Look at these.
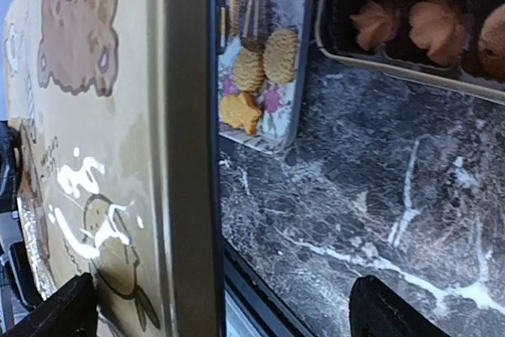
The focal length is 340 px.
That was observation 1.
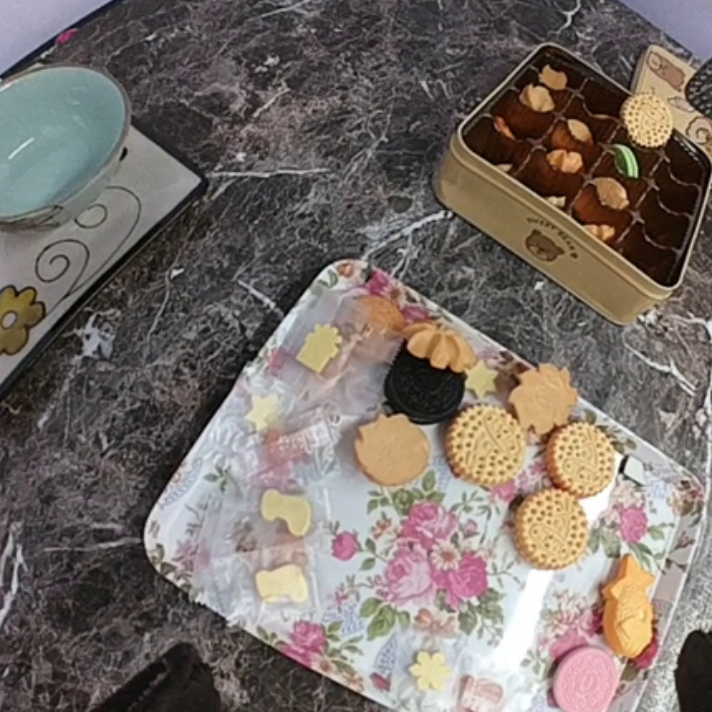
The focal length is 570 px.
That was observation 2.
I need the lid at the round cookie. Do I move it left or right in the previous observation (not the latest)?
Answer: right
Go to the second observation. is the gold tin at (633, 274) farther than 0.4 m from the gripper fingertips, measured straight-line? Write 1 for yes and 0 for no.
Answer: 0
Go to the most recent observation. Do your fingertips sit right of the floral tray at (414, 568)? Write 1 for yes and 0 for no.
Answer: 1
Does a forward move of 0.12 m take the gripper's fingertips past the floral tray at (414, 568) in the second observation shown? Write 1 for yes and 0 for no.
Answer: 0
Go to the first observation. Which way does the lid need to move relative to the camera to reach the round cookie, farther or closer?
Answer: farther
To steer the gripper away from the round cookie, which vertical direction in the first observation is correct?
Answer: down
